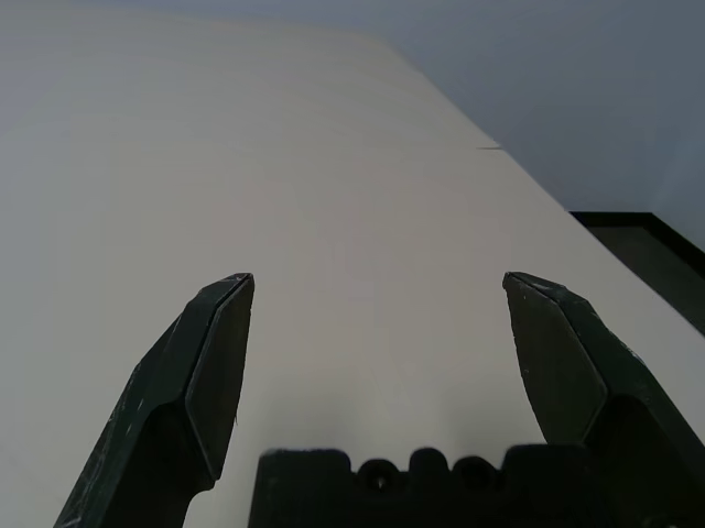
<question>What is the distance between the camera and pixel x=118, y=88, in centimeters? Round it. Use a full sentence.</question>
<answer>From the lens, pixel x=118, y=88 is about 45 cm away.</answer>
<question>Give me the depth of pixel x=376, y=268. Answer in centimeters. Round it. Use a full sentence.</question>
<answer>In camera coordinates, pixel x=376, y=268 has a depth of 26 cm.</answer>
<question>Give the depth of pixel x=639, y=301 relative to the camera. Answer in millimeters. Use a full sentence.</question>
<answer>Looking through the camera, pixel x=639, y=301 is about 269 mm away.</answer>
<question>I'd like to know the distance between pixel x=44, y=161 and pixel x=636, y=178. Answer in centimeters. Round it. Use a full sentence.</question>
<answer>The vector from pixel x=44, y=161 to pixel x=636, y=178 has a length of 151 cm.</answer>
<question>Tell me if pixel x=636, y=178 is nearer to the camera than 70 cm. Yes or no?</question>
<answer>no</answer>
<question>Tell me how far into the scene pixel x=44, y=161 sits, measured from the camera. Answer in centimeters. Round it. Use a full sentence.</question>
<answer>The depth of pixel x=44, y=161 is 32 cm.</answer>
